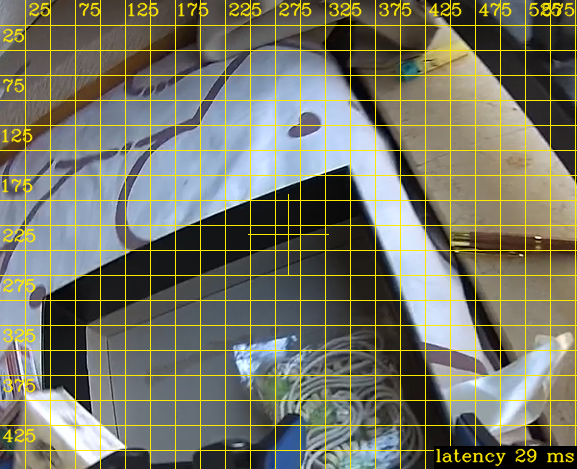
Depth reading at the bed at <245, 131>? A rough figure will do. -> 369 millimetres
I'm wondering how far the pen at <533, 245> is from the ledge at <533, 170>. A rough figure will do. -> 72 millimetres
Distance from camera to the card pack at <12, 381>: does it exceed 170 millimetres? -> Yes
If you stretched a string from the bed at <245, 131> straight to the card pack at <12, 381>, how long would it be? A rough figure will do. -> 261 millimetres
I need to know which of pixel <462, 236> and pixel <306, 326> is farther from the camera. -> Pixel <462, 236>
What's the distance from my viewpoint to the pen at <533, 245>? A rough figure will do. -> 297 millimetres
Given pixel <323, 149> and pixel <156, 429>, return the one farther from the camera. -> Pixel <323, 149>
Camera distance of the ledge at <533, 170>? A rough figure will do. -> 333 millimetres
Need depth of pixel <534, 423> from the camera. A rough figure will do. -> 251 millimetres
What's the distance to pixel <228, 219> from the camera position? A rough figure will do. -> 258 millimetres
